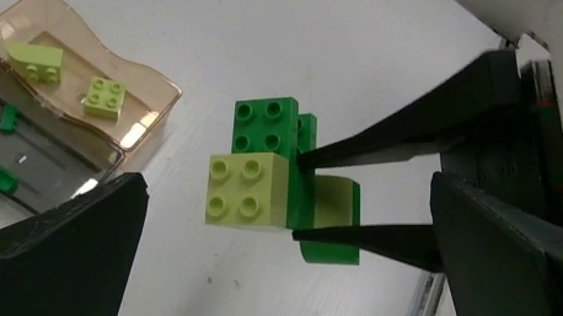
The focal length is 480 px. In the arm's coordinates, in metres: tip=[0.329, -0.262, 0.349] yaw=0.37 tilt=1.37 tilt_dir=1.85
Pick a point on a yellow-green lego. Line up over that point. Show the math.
Yellow-green lego: pixel (246, 183)
Going straight down, the gripper lands at: (228, 232)
Gap right in the image ≈ 0.004 m
Gap up in the image ≈ 0.020 m
Image right, in the arm's axes = (cos(yaw), sin(yaw)) = (cos(0.37), sin(0.37)) = (0.932, 0.362)
Image up, in the arm's axes = (-sin(yaw), cos(yaw)) = (-0.362, 0.932)
Move = gap right × image right + gap up × image up = 0.004 × (0.932, 0.362) + 0.020 × (-0.362, 0.932) = (-0.004, 0.020) m
Target = tip + move = (0.329, -0.262) + (-0.004, 0.020) = (0.325, -0.242) m
Length of the move = √((-0.004)² + 0.020²) = 0.02040 m
Lined up to begin with (within 0.02 m)? 0.02040 ≥ 0.02, so no
